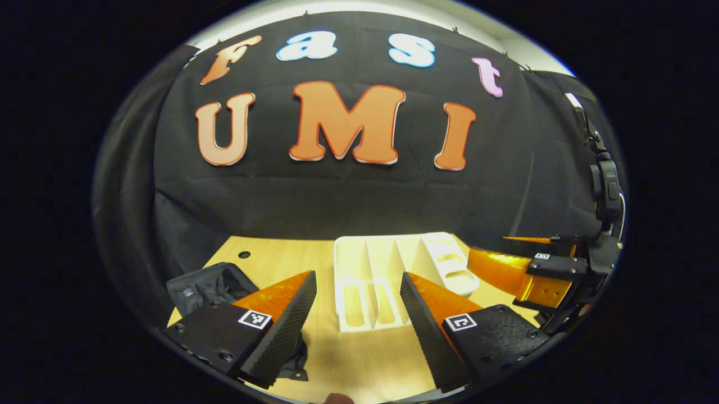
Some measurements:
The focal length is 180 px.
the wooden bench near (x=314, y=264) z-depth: 61 centimeters
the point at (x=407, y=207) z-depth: 71 centimeters
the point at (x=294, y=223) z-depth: 71 centimeters
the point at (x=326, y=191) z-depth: 66 centimeters
